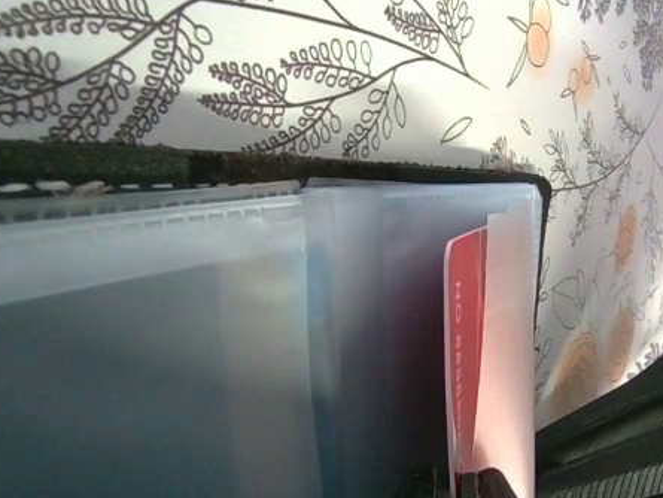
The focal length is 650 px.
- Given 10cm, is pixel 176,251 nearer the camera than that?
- Yes
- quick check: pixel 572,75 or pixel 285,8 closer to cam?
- Pixel 285,8
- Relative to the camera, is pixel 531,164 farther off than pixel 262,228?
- Yes
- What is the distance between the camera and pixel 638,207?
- ~20.6cm
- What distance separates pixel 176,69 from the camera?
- ~7.3cm
